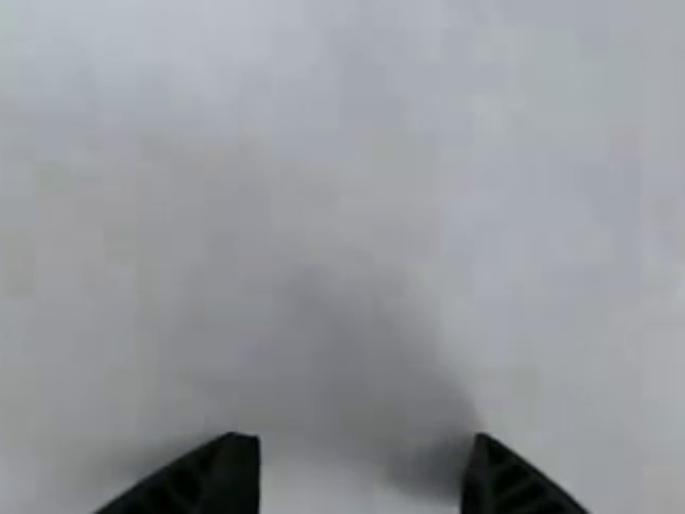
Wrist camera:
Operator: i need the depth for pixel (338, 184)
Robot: 0.134 m
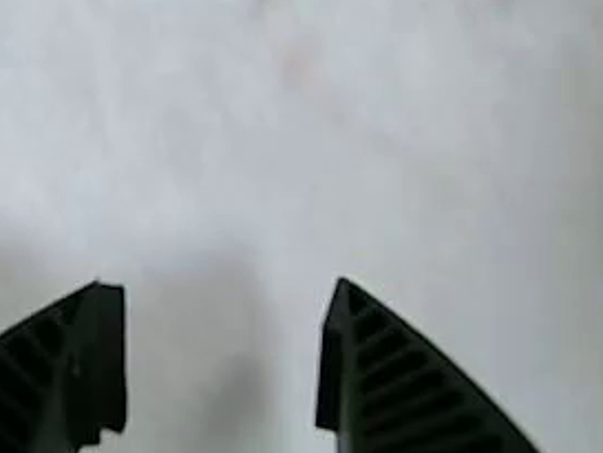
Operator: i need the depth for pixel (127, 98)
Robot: 0.147 m
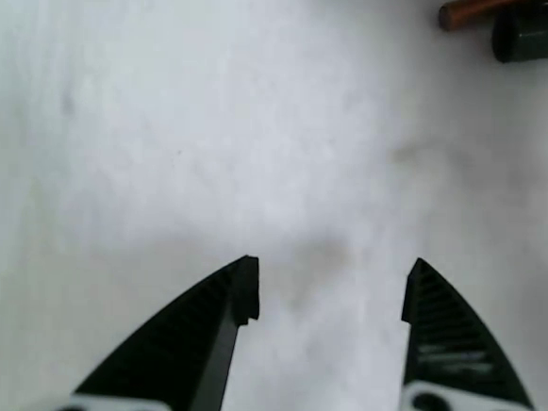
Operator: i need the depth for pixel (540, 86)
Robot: 0.161 m
